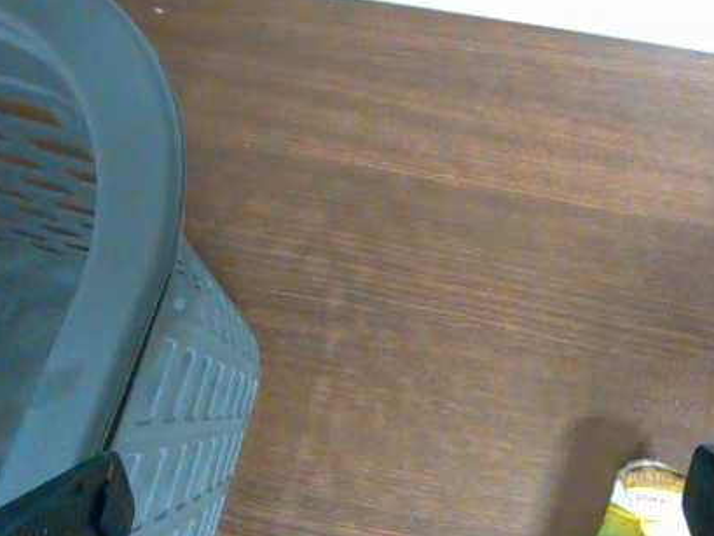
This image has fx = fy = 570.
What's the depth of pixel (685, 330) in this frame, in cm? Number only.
37.5

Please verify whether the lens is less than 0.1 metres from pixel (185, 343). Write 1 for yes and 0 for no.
0

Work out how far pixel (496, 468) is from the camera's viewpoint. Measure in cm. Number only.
36.4

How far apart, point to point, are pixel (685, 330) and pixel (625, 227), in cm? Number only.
8.4

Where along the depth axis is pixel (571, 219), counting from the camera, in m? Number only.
0.405

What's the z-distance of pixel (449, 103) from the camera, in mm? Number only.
441

